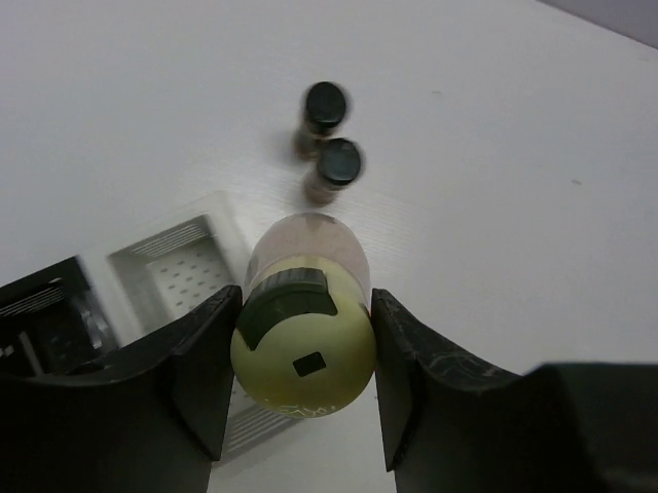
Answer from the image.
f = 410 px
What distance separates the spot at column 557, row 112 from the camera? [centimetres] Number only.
50.2
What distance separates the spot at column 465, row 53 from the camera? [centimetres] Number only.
48.7
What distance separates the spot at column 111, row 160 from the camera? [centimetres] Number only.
40.7
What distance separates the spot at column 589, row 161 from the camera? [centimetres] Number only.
50.3
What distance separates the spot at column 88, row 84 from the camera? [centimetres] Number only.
41.0
